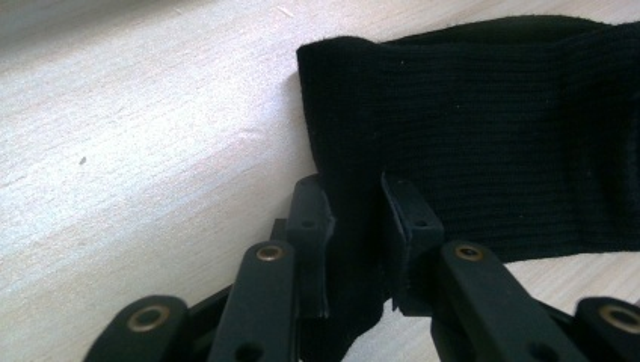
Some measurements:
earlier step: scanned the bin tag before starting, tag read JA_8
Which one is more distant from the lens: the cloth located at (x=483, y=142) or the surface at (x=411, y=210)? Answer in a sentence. The farther one is the cloth located at (x=483, y=142).
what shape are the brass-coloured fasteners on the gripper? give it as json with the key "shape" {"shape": "round"}
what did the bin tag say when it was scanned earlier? it read JA_8
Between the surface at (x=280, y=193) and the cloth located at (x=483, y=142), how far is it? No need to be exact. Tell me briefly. Roughly 66 millimetres.
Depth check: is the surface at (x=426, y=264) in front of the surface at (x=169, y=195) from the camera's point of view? yes
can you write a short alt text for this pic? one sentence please a gripper's two jaws close around the end of a dark ribbed fabric item on a pale wood-look surface.
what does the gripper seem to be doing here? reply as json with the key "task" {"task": "gripping or handling a dark ribbed fabric item"}
